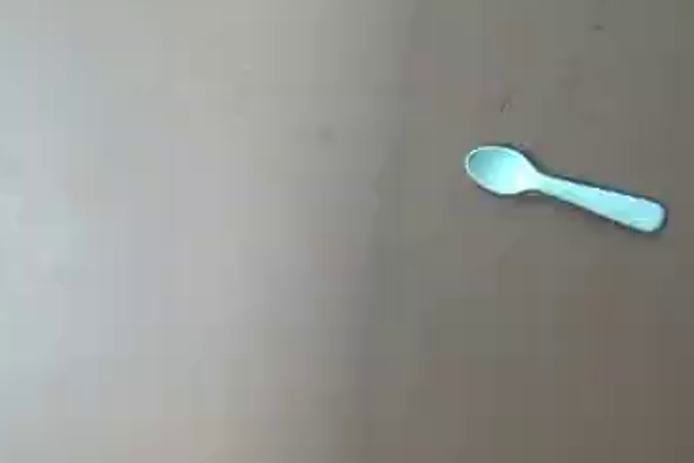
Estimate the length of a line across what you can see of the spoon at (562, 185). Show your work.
Real span ≈ 15.9 cm
Edge pixels: (464, 160), (664, 212)
Span in pixels = √((664 - 464)² + (212 - 160)²) = 207 px
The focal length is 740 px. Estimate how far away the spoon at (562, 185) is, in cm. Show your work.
Distance = focal length · real span / span in pixels = 740 · 15.9 / 207 = 56.8 cm
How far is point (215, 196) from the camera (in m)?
0.562
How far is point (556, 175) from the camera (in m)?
0.557
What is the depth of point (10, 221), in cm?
56.6
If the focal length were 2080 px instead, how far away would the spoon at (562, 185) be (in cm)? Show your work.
Distance = focal length · real span / span in pixels = 2080 · 15.9 / 207 = 159.8 cm
